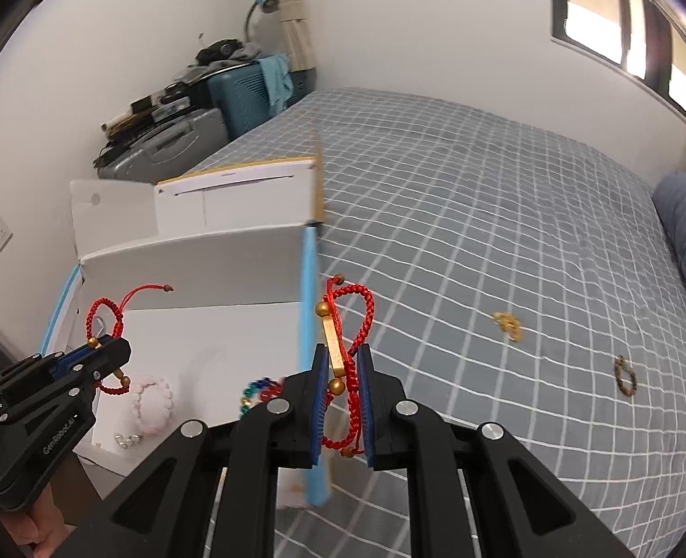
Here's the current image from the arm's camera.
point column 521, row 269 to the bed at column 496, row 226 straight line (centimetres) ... 11.4
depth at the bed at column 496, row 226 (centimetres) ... 45.9
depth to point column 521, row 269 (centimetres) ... 38.0
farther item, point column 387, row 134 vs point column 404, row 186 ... point column 387, row 134
